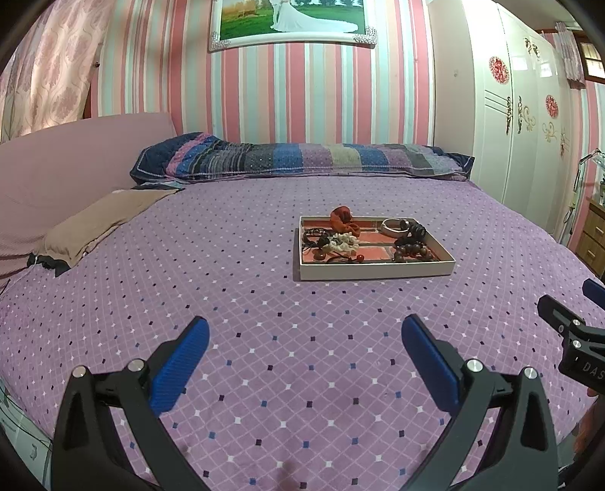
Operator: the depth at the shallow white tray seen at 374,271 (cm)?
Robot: approximately 42.0 centimetres
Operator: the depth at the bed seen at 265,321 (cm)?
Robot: approximately 33.9 centimetres
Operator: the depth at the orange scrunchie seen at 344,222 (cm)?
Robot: approximately 58.7 centimetres
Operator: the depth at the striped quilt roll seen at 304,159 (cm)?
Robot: approximately 121.9 centimetres
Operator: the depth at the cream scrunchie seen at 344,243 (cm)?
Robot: approximately 52.6 centimetres
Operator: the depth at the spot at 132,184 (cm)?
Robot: approximately 115.3 centimetres
